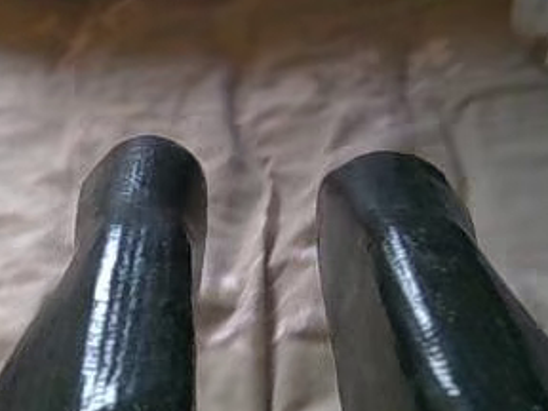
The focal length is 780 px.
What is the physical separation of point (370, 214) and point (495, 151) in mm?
486

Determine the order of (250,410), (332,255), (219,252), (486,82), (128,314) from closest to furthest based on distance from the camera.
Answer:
(128,314), (332,255), (250,410), (219,252), (486,82)

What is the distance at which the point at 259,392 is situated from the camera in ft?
1.395

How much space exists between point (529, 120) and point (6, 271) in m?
0.375

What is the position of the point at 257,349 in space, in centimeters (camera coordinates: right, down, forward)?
(-1.0, 8.1, 44.4)

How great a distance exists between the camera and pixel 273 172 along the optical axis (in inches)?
21.71

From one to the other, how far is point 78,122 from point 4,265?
15.2cm

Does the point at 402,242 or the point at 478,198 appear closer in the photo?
the point at 402,242

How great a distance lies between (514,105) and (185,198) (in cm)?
52.5

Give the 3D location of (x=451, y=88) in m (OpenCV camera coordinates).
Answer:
(0.137, -0.091, 0.602)

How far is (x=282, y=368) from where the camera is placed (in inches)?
17.12

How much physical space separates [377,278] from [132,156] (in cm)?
3.3

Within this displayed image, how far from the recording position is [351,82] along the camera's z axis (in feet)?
2.027

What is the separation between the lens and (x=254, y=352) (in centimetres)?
44.2

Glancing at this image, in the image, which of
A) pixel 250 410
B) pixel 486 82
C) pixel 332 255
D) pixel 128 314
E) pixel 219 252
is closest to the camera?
pixel 128 314

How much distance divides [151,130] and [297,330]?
0.222 metres

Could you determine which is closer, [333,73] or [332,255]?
[332,255]

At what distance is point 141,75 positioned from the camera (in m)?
0.650

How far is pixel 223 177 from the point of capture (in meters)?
0.550

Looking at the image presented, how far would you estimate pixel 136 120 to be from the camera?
0.606 metres

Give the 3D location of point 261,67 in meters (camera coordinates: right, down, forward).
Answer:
(-0.010, -0.116, 0.643)

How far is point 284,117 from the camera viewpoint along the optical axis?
59.6 centimetres

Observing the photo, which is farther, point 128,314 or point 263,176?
point 263,176
